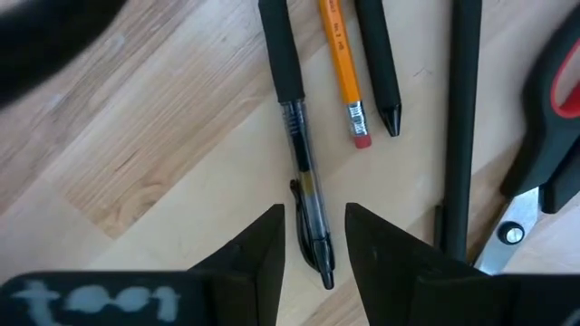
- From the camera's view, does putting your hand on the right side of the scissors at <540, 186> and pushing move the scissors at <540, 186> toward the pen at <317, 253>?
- Yes
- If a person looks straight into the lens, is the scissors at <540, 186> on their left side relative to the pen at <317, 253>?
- Yes
